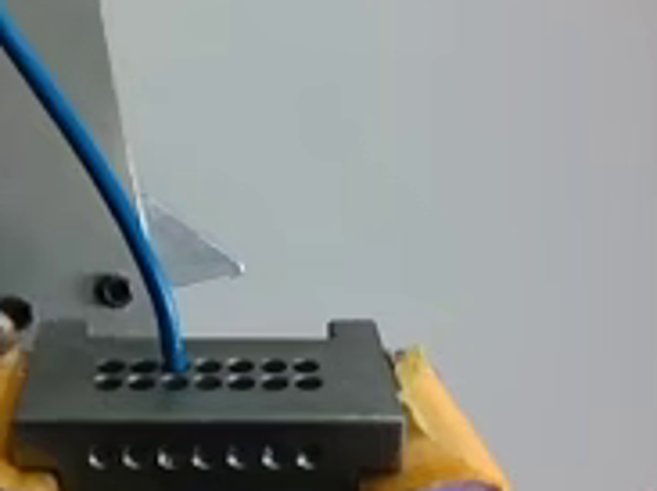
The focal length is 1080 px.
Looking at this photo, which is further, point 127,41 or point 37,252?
point 127,41

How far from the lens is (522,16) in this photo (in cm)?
39.4

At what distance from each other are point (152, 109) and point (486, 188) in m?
0.127

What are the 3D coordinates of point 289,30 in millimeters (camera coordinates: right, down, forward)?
(-13, -71, 357)

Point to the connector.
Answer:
[210,396]

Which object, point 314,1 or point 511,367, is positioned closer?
point 314,1

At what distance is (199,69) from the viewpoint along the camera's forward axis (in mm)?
345

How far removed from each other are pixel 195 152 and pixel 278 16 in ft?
0.173

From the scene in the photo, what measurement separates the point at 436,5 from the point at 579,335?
136mm

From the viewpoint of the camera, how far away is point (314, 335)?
0.373 meters

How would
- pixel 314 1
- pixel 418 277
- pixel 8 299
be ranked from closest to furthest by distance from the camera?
pixel 8 299 < pixel 314 1 < pixel 418 277

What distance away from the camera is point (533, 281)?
0.409 meters

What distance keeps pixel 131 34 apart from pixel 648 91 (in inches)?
7.82

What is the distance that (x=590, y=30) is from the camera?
1.335 ft

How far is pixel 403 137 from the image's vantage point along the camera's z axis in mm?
380

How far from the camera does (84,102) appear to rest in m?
0.304

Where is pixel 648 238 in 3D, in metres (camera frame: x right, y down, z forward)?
(0.119, -0.003, 0.428)

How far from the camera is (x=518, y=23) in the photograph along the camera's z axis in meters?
0.394
